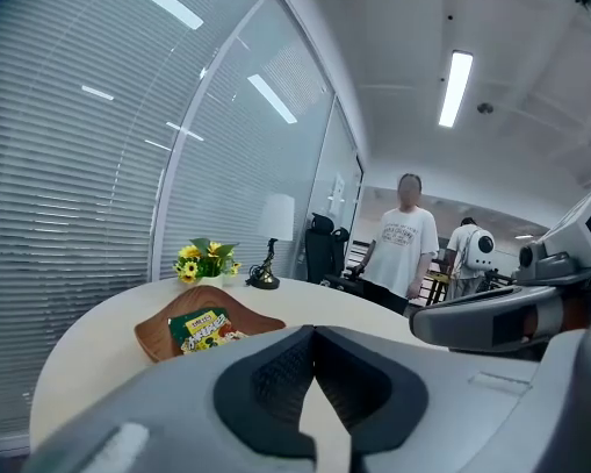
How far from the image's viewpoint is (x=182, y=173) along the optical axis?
23.28 inches

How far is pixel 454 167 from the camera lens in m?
2.409

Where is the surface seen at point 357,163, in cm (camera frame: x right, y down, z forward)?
(98.5, -120.1, 263.5)

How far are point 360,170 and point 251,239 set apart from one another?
2.700 m

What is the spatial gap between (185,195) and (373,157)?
11.507ft

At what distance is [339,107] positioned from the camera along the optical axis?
62.67 inches

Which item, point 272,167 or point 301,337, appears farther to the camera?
point 272,167

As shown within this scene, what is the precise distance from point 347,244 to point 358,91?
8.057ft

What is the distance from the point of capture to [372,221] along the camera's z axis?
343.0cm

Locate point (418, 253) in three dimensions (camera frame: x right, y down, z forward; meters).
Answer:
(0.890, 0.123, 1.095)

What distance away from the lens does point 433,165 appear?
2609 mm

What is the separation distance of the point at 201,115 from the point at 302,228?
108.2cm

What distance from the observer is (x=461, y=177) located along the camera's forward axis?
2.353 meters

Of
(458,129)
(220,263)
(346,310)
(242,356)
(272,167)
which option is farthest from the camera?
(458,129)

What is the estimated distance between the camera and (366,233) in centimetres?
347.9

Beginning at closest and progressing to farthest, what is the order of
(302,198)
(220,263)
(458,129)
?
(220,263)
(302,198)
(458,129)

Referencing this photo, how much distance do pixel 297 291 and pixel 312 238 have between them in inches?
30.21

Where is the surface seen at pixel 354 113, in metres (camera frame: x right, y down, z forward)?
(0.736, -1.600, 1.927)

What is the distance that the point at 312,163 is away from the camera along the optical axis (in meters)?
1.382

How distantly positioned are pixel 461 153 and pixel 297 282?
151.94 inches

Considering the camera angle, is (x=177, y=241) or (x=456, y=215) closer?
(x=177, y=241)

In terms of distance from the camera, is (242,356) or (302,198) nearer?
(242,356)

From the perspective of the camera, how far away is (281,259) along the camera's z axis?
1317 mm
